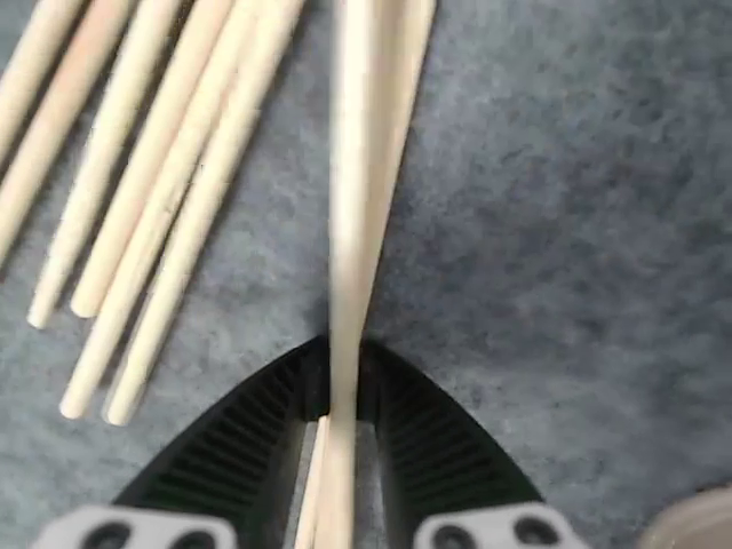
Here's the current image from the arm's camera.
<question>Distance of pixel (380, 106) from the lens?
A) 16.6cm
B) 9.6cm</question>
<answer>B) 9.6cm</answer>
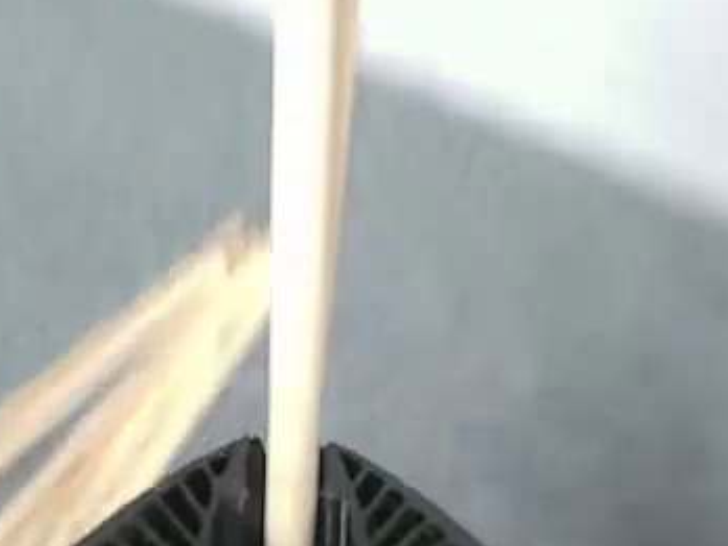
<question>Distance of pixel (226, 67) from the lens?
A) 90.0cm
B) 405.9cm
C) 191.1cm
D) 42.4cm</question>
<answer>D) 42.4cm</answer>
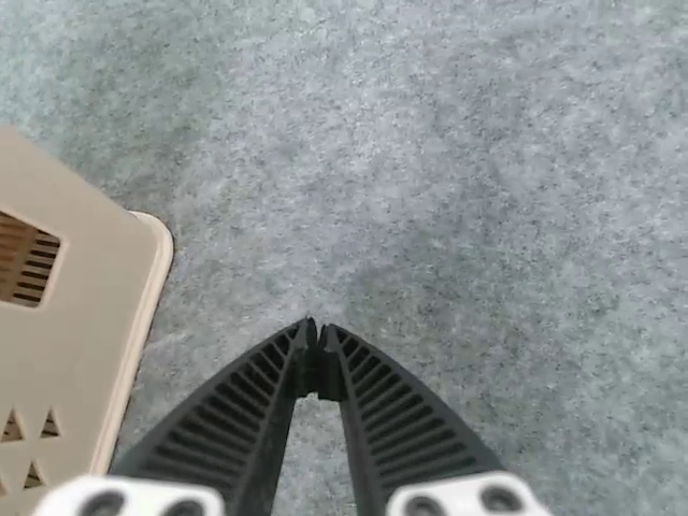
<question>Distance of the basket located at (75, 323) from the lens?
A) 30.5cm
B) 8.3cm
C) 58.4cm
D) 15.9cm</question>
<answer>D) 15.9cm</answer>
